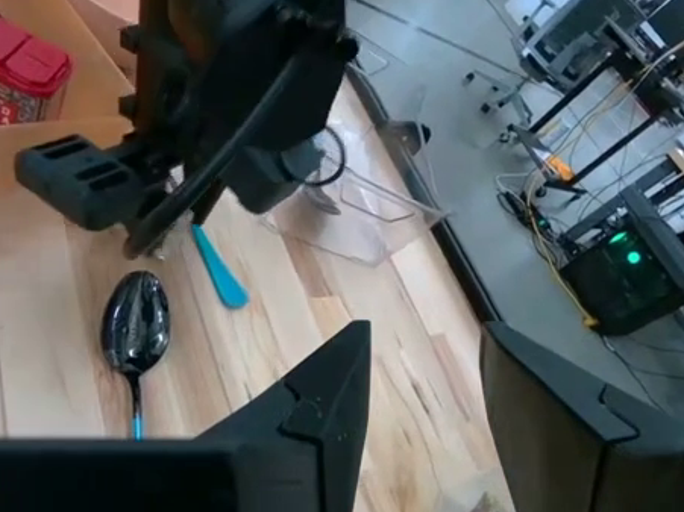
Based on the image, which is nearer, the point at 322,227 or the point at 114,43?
the point at 114,43

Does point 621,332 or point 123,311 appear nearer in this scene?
point 123,311

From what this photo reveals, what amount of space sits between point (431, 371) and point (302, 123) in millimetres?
319

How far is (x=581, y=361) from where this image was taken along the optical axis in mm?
2469

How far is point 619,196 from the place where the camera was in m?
2.825

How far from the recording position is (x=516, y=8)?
12.348 feet

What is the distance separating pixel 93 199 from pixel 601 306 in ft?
9.766

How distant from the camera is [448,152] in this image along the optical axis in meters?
3.007

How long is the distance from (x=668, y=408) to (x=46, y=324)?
10.531 feet

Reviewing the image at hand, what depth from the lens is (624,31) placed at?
9.955 ft

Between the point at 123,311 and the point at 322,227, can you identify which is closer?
the point at 123,311

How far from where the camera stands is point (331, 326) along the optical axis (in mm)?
439

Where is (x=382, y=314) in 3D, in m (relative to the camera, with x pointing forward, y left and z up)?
(0.487, -0.041, -0.058)

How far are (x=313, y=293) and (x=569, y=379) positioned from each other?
382 millimetres

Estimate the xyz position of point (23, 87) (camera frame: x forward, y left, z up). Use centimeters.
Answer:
(30.4, 18.6, 9.9)

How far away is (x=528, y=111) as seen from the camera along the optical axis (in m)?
3.648

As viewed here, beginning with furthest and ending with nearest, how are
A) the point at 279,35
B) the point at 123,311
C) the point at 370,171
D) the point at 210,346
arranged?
1. the point at 370,171
2. the point at 210,346
3. the point at 123,311
4. the point at 279,35

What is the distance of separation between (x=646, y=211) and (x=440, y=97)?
1540 millimetres

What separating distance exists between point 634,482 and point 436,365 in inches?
17.65

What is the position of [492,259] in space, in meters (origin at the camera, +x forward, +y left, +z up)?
(2.559, -0.797, -0.020)

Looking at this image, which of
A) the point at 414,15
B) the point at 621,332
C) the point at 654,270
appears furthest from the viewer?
the point at 414,15

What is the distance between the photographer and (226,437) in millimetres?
60

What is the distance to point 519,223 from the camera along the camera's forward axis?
2982 mm
